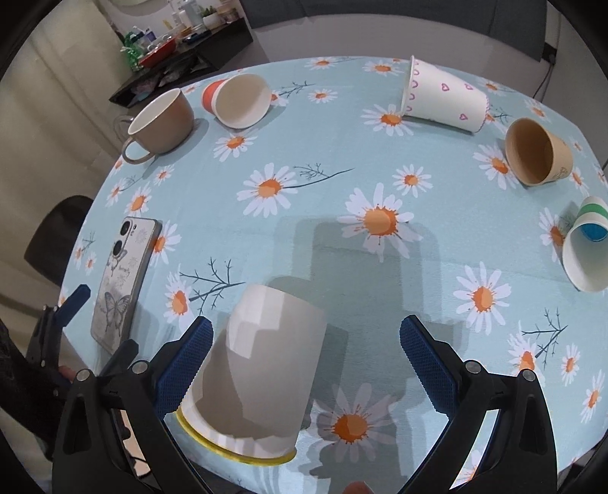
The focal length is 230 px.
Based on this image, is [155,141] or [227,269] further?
[155,141]

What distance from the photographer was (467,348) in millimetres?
124

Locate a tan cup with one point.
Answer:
[538, 154]

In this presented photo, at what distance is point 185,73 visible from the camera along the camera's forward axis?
24.57 inches

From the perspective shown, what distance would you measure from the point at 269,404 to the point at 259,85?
0.313 m

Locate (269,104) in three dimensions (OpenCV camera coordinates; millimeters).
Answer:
(-42, -190, 253)

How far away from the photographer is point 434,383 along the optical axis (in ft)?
0.226

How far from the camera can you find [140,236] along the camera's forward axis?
21.5 centimetres

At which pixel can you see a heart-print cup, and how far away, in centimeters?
(445,99), 15.8 centimeters

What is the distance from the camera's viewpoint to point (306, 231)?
0.185m

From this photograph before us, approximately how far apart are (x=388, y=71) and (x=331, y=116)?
0.160 m

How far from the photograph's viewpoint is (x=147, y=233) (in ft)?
0.702

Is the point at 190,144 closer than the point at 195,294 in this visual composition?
No

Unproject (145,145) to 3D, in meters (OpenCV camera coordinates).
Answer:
(-0.225, -0.153, 0.252)

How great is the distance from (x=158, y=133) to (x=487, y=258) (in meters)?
0.392

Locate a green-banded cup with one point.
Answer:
[587,251]

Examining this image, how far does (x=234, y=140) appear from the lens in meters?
0.253

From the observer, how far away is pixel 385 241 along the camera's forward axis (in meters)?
0.167

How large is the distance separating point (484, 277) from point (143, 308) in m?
0.308

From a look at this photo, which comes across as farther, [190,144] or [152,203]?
[190,144]

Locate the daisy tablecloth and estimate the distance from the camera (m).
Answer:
(342, 182), 0.195 m
